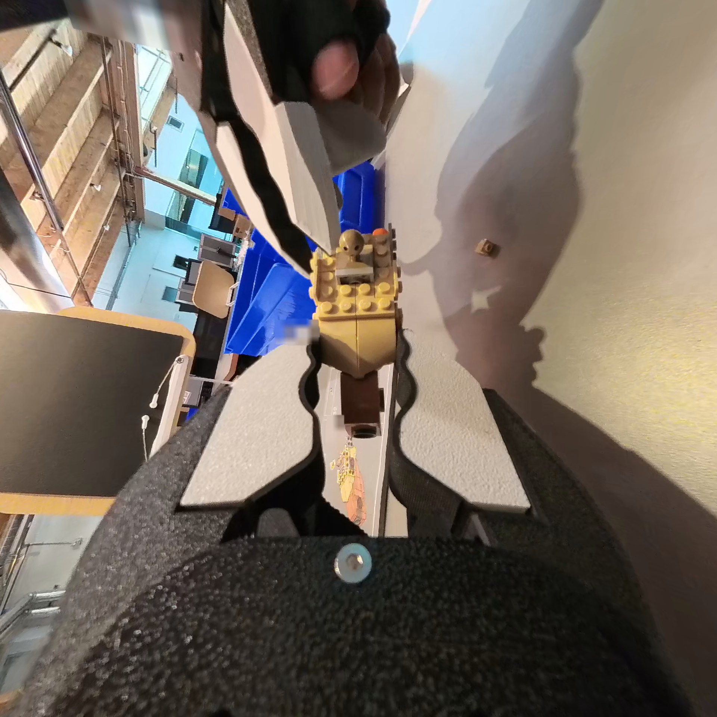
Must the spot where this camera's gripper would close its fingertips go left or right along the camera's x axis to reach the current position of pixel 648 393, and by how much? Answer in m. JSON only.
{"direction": "right", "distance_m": 0.109}

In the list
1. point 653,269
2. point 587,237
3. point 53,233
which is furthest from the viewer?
point 53,233

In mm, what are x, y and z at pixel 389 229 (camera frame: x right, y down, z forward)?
(14, -60, 140)

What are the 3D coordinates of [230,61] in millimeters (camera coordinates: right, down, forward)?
(-51, -120, 121)

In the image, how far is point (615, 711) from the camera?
0.04m

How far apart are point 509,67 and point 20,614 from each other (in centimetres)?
811.2

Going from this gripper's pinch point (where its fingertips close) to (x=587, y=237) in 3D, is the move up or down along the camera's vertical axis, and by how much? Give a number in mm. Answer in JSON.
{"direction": "up", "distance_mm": 47}

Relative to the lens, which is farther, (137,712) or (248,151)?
(248,151)

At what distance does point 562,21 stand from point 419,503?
0.940 ft

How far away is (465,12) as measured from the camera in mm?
281

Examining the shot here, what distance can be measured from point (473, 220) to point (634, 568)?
0.664ft

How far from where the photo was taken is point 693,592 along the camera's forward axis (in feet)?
0.30

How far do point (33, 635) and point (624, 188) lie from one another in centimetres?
822.8

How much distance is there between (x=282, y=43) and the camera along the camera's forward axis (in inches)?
4.30

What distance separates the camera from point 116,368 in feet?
1.74

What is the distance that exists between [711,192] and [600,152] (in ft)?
0.18

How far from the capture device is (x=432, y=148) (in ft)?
0.92

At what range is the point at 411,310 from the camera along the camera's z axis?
0.820ft

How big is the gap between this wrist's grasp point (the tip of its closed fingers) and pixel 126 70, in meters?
7.02

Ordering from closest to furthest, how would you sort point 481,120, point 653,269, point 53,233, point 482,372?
point 653,269 → point 482,372 → point 481,120 → point 53,233

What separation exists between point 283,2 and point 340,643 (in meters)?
0.18

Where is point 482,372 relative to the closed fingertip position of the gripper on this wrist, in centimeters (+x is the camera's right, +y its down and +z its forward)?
(7.4, 1.9, 3.4)

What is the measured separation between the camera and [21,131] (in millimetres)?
3100

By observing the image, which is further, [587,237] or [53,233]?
[53,233]

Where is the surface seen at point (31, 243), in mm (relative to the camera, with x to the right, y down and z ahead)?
(-3326, -1172, 3060)

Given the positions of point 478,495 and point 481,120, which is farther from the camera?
point 481,120

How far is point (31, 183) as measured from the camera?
3.70 meters
